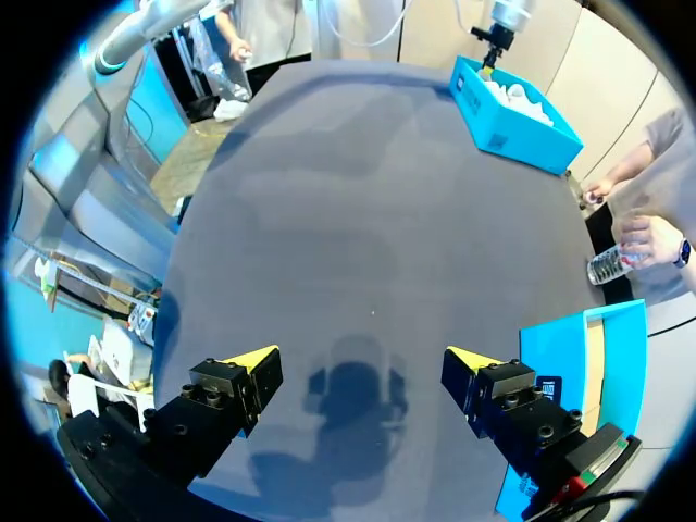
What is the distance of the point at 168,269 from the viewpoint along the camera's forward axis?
1.071 ft

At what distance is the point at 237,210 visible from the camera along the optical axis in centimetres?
37.1

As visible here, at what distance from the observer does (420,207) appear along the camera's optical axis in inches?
14.80

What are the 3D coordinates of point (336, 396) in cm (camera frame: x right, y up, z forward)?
(-3.6, -17.4, 27.2)

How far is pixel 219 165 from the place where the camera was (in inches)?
16.41

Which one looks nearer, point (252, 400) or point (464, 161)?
point (252, 400)

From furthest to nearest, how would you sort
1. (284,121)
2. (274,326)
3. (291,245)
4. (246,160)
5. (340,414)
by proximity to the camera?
(284,121), (246,160), (291,245), (274,326), (340,414)

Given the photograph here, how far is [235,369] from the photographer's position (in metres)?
0.072

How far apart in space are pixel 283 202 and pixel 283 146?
166mm

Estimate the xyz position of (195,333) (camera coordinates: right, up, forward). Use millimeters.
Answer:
(-277, -109, 291)

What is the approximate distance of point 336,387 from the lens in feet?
0.906

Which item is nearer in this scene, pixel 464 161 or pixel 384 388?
pixel 384 388

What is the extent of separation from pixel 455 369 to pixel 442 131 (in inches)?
21.58

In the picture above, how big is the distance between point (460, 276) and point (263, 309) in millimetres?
302

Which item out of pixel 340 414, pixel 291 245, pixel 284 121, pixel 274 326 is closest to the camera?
pixel 340 414

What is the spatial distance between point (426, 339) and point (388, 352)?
0.185 feet

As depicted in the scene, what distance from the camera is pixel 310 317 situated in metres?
0.310

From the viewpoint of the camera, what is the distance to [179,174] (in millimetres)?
1434

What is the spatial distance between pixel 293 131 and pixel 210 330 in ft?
1.492

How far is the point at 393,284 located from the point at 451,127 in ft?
1.449

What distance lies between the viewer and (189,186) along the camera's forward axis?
1.371 m

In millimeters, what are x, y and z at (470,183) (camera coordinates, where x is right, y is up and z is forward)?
(214, 169, 402)

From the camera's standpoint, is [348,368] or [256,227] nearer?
[348,368]
